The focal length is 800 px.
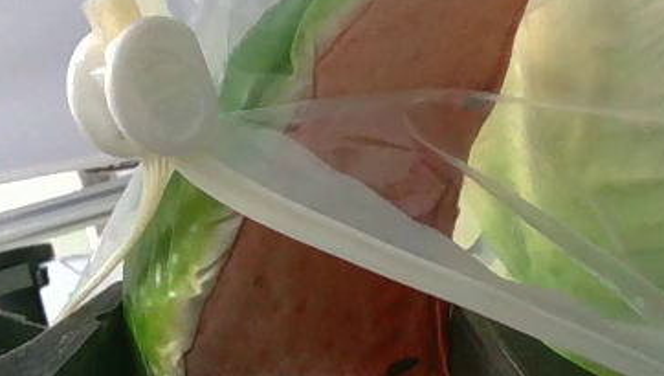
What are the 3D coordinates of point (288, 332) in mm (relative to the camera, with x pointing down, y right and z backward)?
(21, -6, -118)

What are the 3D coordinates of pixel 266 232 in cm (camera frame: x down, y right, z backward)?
(0.6, -0.9, -11.1)

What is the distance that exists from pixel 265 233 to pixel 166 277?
0.050ft

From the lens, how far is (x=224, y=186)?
106 millimetres

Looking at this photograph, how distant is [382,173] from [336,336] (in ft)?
0.086

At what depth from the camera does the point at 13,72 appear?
686 millimetres

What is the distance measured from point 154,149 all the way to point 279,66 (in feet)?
0.066

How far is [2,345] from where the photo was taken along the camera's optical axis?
0.716ft

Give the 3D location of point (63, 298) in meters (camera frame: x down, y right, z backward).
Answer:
(0.069, -0.168, -0.498)

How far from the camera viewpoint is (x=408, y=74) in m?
0.115

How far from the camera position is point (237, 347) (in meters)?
0.114

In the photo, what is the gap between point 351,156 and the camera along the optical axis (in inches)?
4.53

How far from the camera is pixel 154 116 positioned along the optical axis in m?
0.105

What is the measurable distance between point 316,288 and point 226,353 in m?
0.016

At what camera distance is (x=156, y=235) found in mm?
114

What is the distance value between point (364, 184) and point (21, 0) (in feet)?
1.954

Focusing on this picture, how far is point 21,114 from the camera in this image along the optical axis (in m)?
0.724
